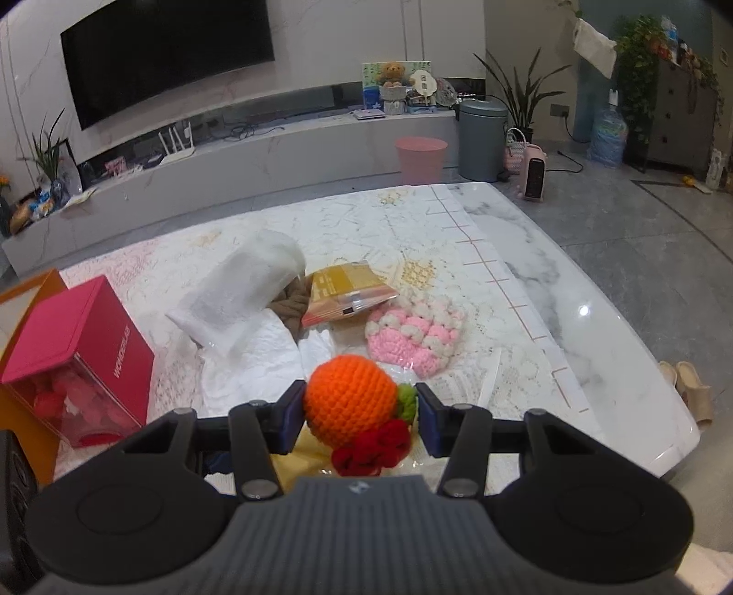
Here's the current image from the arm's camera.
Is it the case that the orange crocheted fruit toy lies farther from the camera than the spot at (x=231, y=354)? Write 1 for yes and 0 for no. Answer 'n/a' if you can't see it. 0
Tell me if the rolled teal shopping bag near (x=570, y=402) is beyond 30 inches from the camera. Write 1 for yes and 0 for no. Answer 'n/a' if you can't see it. n/a
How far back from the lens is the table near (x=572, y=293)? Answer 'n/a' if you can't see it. 13.7 inches.
